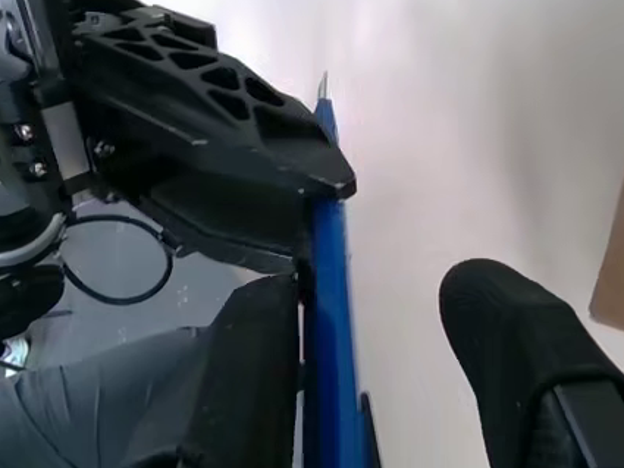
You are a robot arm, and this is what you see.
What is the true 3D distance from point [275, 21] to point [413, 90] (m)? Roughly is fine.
0.13 m

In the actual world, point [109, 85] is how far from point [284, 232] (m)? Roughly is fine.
0.05 m

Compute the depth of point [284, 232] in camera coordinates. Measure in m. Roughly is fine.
0.11 m

